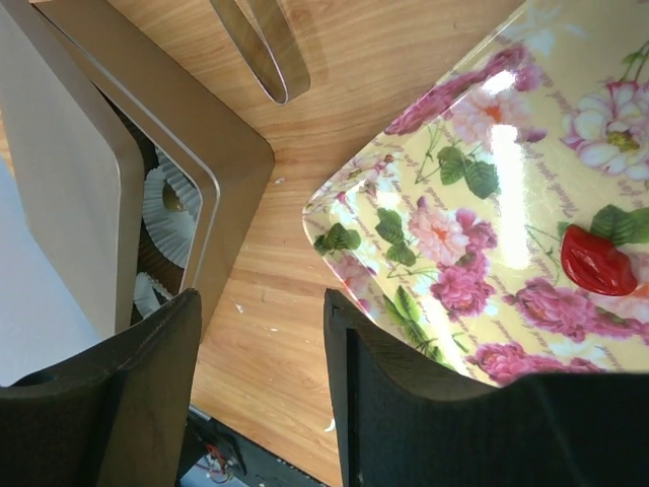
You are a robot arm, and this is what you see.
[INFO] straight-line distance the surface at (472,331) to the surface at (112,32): 0.30 m
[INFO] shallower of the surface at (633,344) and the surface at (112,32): the surface at (633,344)
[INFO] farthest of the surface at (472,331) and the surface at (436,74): the surface at (472,331)
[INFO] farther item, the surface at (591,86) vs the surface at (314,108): the surface at (314,108)
